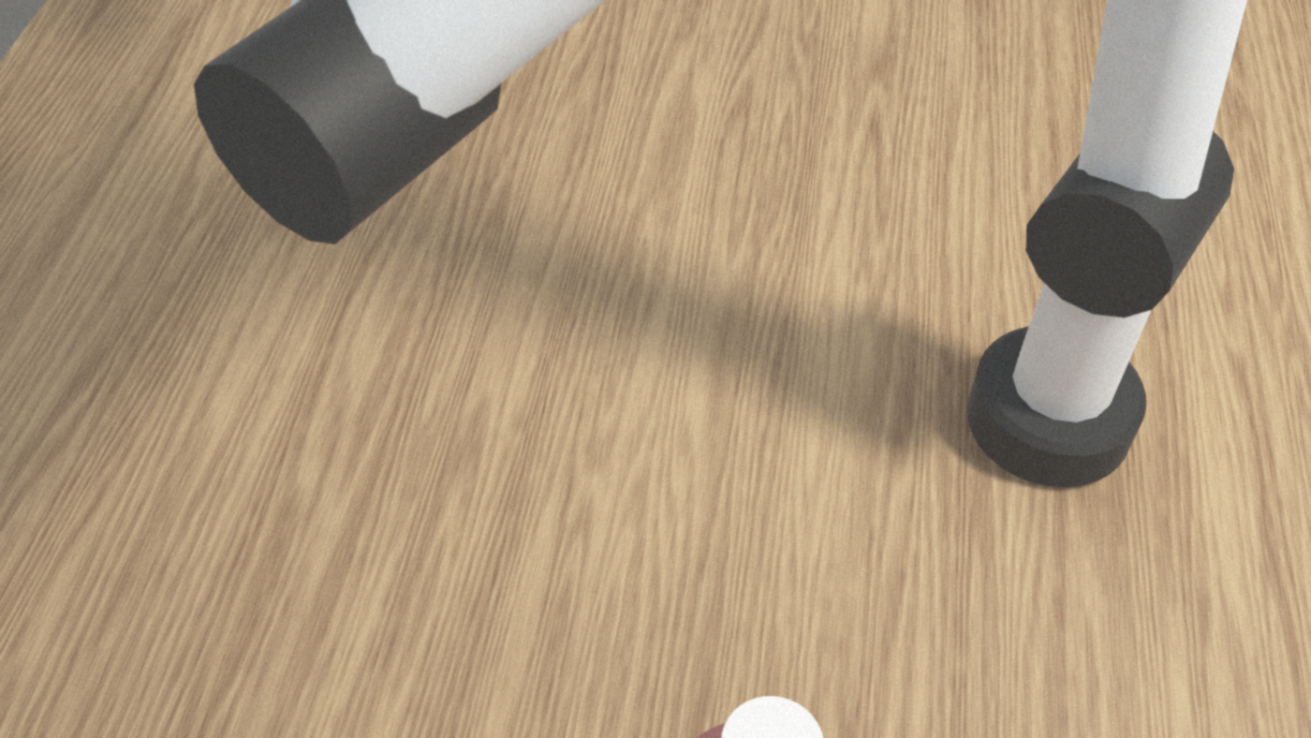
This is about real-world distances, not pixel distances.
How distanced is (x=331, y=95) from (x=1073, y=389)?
0.395 metres

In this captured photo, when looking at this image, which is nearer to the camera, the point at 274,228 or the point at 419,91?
the point at 419,91

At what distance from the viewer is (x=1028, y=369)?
0.645 metres

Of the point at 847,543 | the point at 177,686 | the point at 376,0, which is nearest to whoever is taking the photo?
the point at 376,0

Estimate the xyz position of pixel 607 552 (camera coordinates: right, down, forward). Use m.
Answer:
(-0.023, 0.089, 0.644)

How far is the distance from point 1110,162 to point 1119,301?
2.49 inches

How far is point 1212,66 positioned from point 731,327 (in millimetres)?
304

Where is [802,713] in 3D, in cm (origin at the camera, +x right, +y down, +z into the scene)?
(4.4, 10.3, 39.7)

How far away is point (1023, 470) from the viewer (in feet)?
2.174

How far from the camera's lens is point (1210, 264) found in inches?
30.20

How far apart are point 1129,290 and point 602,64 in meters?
0.433

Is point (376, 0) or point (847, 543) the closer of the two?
point (376, 0)

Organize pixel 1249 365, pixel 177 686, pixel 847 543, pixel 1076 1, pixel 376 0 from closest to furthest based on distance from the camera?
pixel 376 0
pixel 177 686
pixel 847 543
pixel 1249 365
pixel 1076 1

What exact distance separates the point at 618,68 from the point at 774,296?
0.222 metres

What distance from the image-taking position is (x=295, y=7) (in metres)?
0.403

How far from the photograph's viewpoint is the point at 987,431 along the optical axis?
2.188ft

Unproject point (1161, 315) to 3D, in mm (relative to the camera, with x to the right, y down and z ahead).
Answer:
(282, -30, 742)

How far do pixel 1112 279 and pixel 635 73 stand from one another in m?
0.408

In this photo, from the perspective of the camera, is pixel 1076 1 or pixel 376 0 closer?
pixel 376 0

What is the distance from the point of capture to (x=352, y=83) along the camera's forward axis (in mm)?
384

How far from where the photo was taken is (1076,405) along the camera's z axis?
641mm

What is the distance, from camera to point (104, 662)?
0.606m

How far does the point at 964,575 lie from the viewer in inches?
25.06
